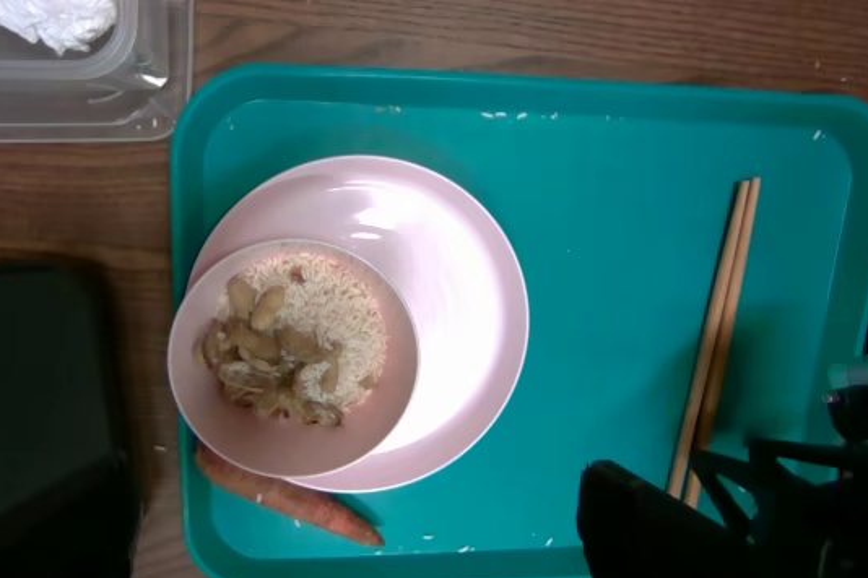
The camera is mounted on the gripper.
[request] What two moves in the plane at right angles to the fingers would put the TCP in line with the carrot?
A. left: 3 cm and up: 16 cm
B. left: 3 cm and down: 16 cm
C. right: 3 cm and up: 16 cm
D. right: 3 cm and down: 16 cm
[reply] B
[request] how much further forward from the fingertips to the carrot
A. 21 cm
B. 14 cm
[reply] B
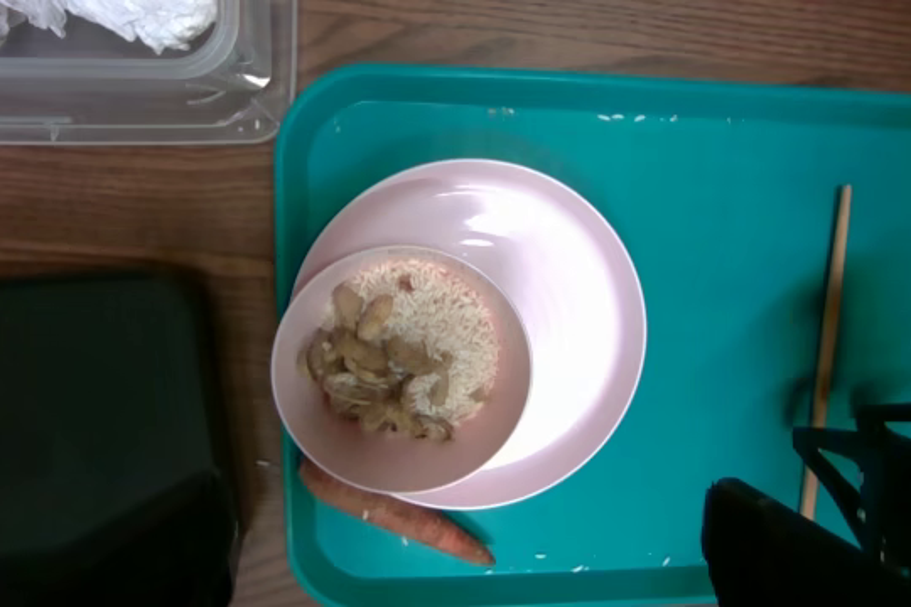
[request] What two moves in the plane at right angles to the fingers would put the TCP in line with the carrot?
A. right: 3 cm and down: 17 cm
B. left: 3 cm and down: 17 cm
C. right: 3 cm and up: 17 cm
D. left: 3 cm and up: 17 cm
[reply] B
[request] how much further forward from the fingertips to the carrot
A. 15 cm
B. 25 cm
C. 44 cm
[reply] A
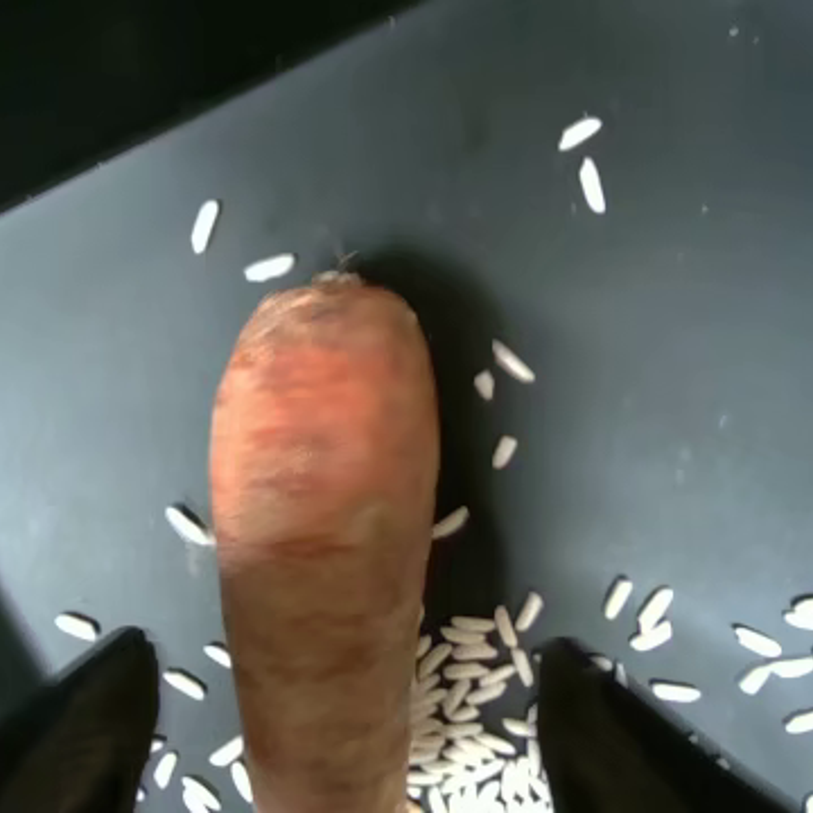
[request] What two moves in the plane at right angles to the fingers would put the TCP in line with the carrot?
A. left: 0 cm and down: 4 cm
B. left: 0 cm and up: 4 cm
[reply] B
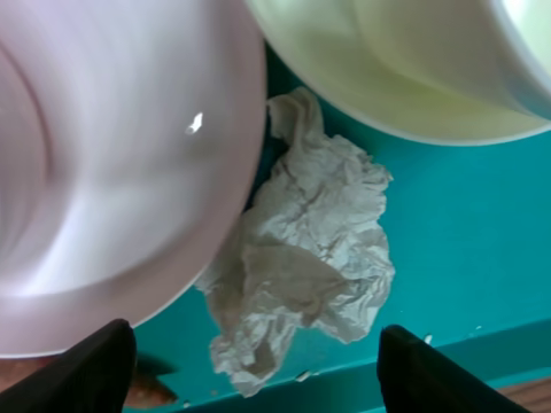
[request] What two moves in the plane at right angles to the fingers would put the TCP in line with the white plate located at (144,69)?
A. right: 4 cm and down: 6 cm
B. left: 4 cm and up: 6 cm
C. left: 4 cm and down: 6 cm
D. right: 4 cm and up: 6 cm
[reply] B
